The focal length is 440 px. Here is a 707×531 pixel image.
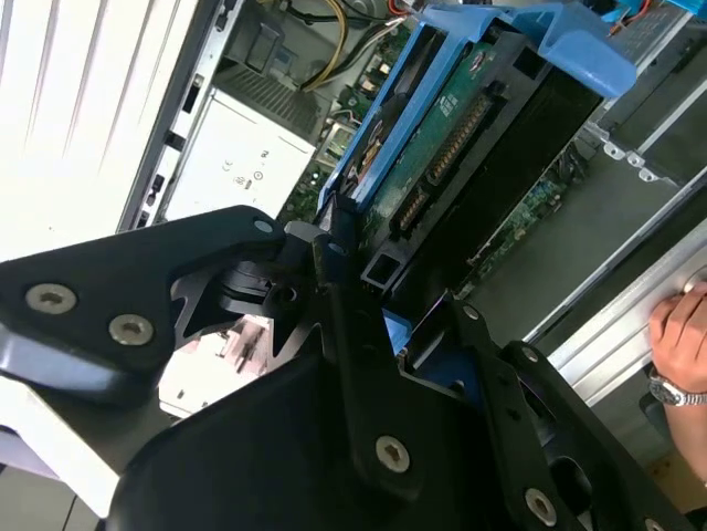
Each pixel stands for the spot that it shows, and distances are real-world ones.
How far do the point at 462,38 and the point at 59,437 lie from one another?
137 millimetres

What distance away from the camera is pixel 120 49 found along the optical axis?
42.5 centimetres

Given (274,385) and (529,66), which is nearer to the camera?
(274,385)

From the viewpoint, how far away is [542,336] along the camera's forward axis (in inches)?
14.47

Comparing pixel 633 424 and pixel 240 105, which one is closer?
pixel 240 105

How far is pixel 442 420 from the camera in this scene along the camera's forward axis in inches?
3.31

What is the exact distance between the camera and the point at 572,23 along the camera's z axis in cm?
9.6

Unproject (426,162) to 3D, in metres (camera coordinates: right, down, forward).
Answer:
(0.021, -0.028, 0.125)

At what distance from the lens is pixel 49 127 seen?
18.39 inches

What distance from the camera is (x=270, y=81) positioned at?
375 mm

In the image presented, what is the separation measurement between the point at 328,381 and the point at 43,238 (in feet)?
1.966

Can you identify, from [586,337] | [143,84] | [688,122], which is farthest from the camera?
[586,337]

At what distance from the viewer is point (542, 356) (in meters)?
0.124

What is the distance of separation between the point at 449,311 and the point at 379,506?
0.236 feet

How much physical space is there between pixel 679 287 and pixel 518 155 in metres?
0.561

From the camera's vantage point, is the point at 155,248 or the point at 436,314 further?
the point at 436,314

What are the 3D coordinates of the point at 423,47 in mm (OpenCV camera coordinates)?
(29, -87, 177)

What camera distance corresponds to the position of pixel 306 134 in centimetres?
31.5

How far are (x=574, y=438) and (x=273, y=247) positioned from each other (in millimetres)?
85

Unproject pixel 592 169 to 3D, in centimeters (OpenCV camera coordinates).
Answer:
(24.0, -9.2, 43.3)

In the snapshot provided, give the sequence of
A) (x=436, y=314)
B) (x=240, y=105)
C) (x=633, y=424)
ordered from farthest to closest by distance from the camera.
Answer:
1. (x=633, y=424)
2. (x=240, y=105)
3. (x=436, y=314)

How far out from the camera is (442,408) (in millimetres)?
87

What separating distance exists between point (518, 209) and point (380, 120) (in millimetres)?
328
